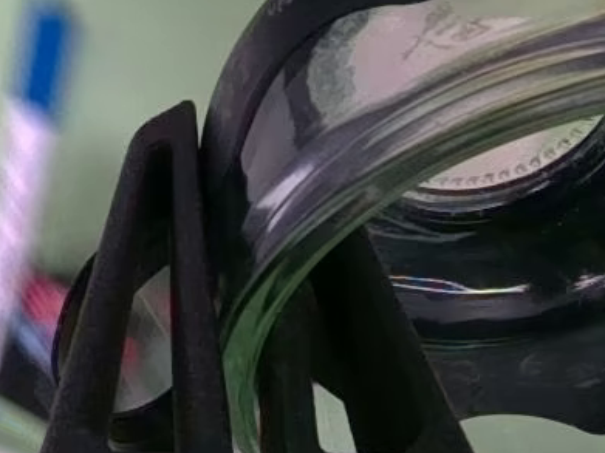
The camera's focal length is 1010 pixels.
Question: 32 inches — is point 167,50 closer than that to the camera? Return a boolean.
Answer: true

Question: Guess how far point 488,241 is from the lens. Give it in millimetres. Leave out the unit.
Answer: 136

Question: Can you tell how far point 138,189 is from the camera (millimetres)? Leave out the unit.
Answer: 90

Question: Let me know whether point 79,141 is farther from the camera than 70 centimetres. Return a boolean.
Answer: false

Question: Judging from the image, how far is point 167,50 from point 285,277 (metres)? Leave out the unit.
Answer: 0.267

